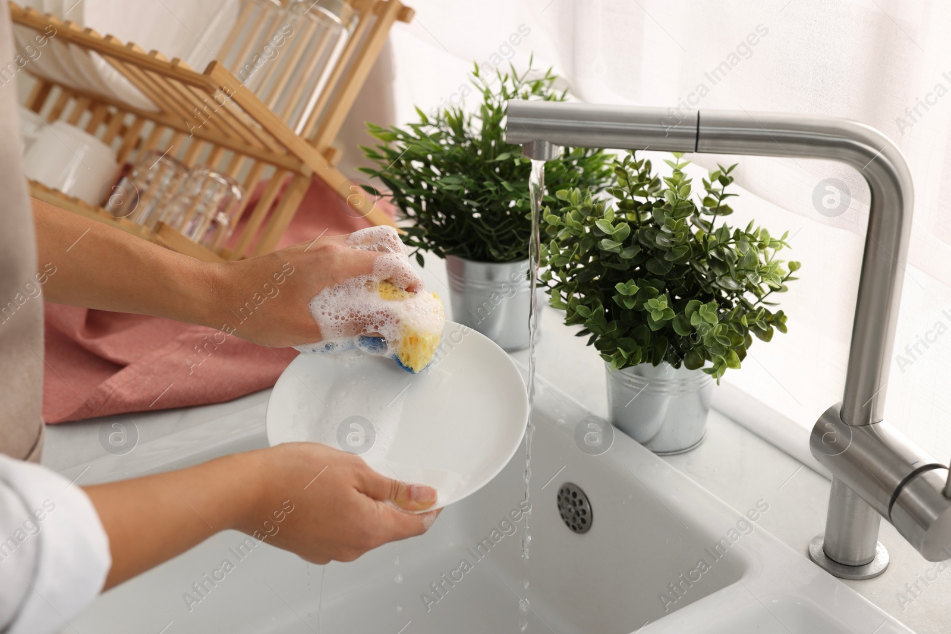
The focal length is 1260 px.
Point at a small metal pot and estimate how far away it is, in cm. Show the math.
Location: (660, 405)
Edge pixels: (608, 389), (706, 420)
Size in the image = sqrt((706 - 608)^2 + (420 - 389)^2) = 103 px
Physical size ≈ 8.0 cm
Distance = focal length * physical size / size in the image = 1260 * 8.0 / 103 = 97.9 cm
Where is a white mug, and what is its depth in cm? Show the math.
Location: (71, 161)
Edge pixels: (30, 144), (113, 180)
Size in the image = sqrt((113 - 30)^2 + (180 - 144)^2) = 90 px
Physical size ≈ 9.4 cm
Distance = focal length * physical size / size in the image = 1260 * 9.4 / 90 = 131.6 cm
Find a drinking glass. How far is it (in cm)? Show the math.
Location: (147, 189)
Edge pixels: (119, 217), (175, 160)
Size in the image = sqrt((175 - 119)^2 + (217 - 160)^2) = 80 px
Physical size ≈ 8.5 cm
Distance = focal length * physical size / size in the image = 1260 * 8.5 / 80 = 133.9 cm
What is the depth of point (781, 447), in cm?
101.9
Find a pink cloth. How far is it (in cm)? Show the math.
Location: (169, 346)
Edge pixels: (43, 412), (391, 212)
Size in the image = sqrt((391 - 43)^2 + (412 - 212)^2) = 401 px
Physical size ≈ 35.6 cm
Distance = focal length * physical size / size in the image = 1260 * 35.6 / 401 = 111.9 cm
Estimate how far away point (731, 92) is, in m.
0.995
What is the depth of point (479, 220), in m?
1.064
